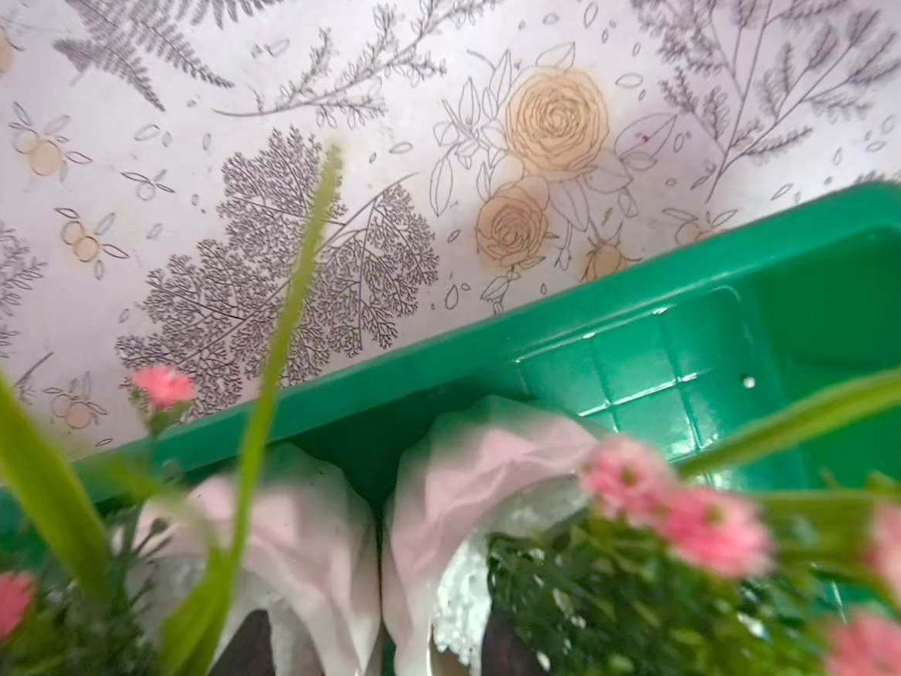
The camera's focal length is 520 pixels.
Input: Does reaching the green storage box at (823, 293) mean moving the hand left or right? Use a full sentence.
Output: Compared with the jaws, the green storage box at (823, 293) is off to the right.
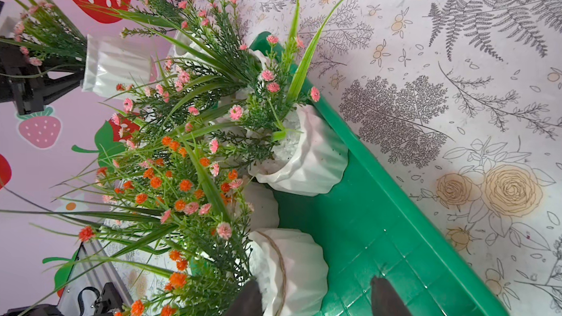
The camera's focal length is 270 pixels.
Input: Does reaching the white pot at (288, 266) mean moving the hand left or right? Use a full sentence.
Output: Compared with the jaws, the white pot at (288, 266) is off to the left.
